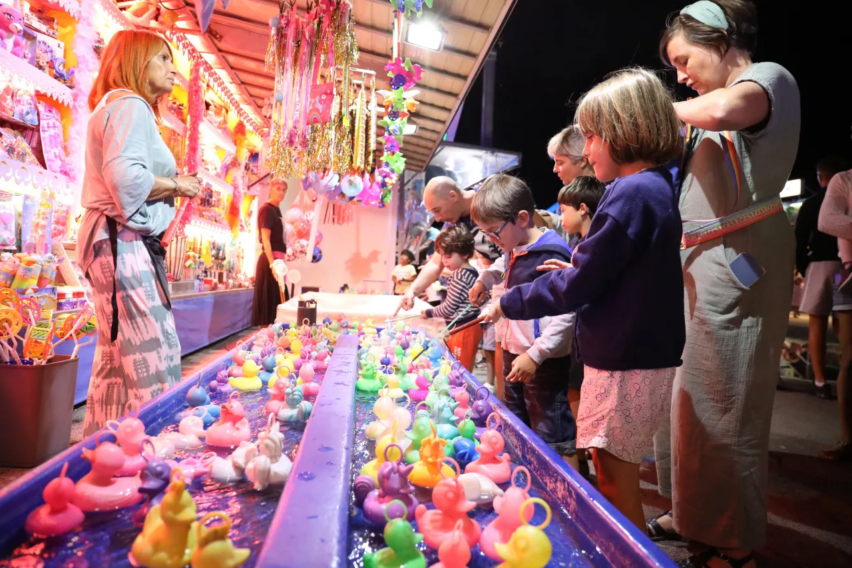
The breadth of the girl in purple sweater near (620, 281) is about 0.42 metres.
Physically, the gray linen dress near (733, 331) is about 1.26 metres in length.
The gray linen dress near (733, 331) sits 1.47 metres from the camera.
